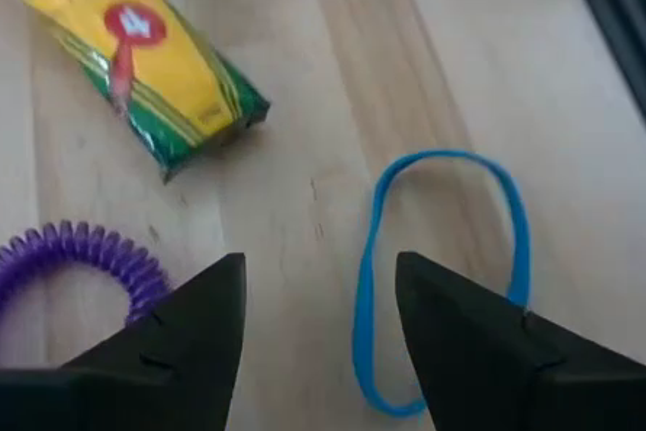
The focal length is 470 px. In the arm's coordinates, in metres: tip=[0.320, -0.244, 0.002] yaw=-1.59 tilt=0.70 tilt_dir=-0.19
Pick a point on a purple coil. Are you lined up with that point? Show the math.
Purple coil: at (32, 256)
Spot straight below the gripper: (313, 278)
Offset right in the picture ≈ -0.068 m
Offset up in the picture ≈ 0.003 m
Picture right, in the arm's axes = (cos(yaw), sin(yaw)) = (cos(-1.59), sin(-1.59)) = (-0.019, -1.000)
Picture up, in the arm's axes = (-sin(yaw), cos(yaw)) = (1.000, -0.019)
Move = offset right · picture right + offset up · picture up = -0.068 · (-0.019, -1.000) + 0.003 · (1.000, -0.019) = (0.004, 0.068) m
Target = tip + move = (0.320, -0.244) + (0.004, 0.068) = (0.324, -0.176) m
Length of the move = √(0.004² + 0.068²) = 0.068 m
Lined up (within 0.02 m)? 0.068 ≥ 0.02, so no
